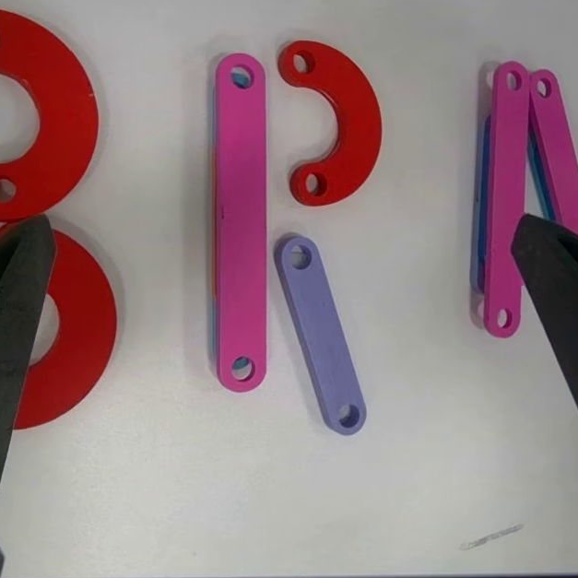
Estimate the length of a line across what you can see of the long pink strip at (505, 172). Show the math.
Actual span: about 13.0 cm
Edges: (500, 336), (510, 62)
Span in the image = sqrt((510 - 500)^2 + (336 - 62)^2) = 274 px
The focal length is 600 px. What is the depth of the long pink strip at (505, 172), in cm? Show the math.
Distance = focal length * actual span / span in the image = 600 * 13.0 / 274 = 28.5 cm
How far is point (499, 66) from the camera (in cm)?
29.3
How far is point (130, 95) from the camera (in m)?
0.225
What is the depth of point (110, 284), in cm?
22.3
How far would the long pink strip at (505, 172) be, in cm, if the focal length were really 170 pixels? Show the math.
Distance = focal length * actual span / span in the image = 170 * 13.0 / 274 = 8.1 cm
